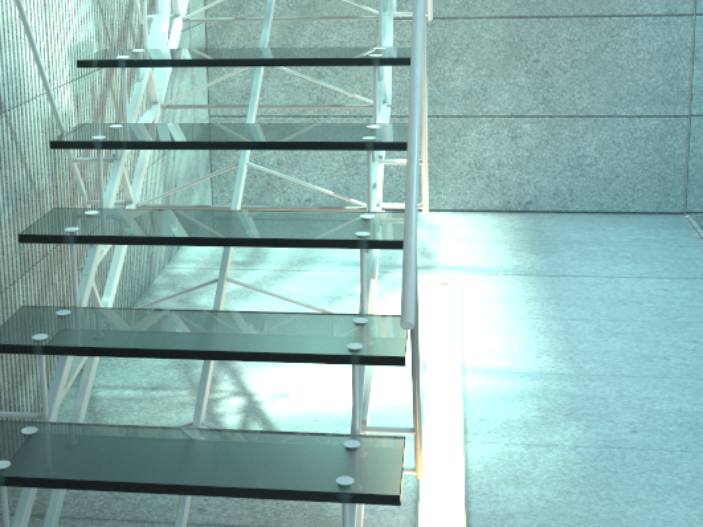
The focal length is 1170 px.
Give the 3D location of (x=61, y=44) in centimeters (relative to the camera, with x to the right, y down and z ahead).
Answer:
(-76, -57, 301)

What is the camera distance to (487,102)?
4814mm

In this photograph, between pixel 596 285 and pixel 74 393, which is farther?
pixel 596 285

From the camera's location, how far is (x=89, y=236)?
2.45 metres

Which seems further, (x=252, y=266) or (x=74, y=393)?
(x=252, y=266)

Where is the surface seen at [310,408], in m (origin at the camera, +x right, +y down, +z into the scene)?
(-0.11, 0.37, 3.04)

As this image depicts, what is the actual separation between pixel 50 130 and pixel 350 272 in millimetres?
1475

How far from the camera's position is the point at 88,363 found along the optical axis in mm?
2649

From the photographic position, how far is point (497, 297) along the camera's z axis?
389 cm

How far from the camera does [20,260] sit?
277 cm

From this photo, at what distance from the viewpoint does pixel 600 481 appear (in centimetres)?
267

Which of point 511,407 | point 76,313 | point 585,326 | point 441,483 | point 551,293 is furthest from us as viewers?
point 551,293

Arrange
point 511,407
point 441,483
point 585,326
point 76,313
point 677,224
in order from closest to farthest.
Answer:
point 76,313 → point 441,483 → point 511,407 → point 585,326 → point 677,224

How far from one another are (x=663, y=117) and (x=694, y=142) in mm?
187

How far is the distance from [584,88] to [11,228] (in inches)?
109

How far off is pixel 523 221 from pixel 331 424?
2067 millimetres

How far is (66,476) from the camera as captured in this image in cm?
210

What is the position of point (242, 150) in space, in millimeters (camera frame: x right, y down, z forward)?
(-263, -274, 2825)

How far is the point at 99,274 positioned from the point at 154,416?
602mm

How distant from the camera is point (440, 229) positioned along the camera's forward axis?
469 cm

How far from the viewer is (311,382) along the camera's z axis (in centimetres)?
321

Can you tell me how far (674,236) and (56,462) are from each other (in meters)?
3.03

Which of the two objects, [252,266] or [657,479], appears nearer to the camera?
[657,479]
